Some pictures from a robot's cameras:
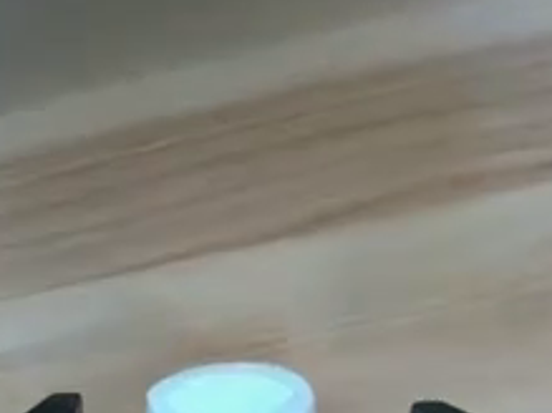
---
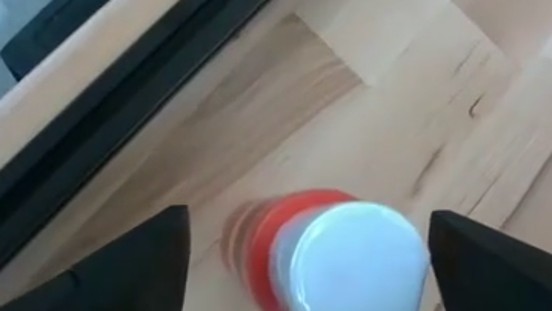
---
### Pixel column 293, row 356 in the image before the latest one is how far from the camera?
13.8 cm

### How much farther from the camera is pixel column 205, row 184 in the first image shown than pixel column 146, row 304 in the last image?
5.1 cm

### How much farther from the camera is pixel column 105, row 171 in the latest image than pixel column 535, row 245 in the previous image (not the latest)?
3.9 cm

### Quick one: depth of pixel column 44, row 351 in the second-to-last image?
13.6 cm

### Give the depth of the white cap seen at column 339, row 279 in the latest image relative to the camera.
8.6 cm

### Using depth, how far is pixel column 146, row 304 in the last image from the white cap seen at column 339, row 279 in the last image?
3.2 cm

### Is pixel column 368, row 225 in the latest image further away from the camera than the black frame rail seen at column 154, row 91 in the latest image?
No

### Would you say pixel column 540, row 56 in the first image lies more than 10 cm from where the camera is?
Yes

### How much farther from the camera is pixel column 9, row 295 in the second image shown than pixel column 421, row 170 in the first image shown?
3.3 cm

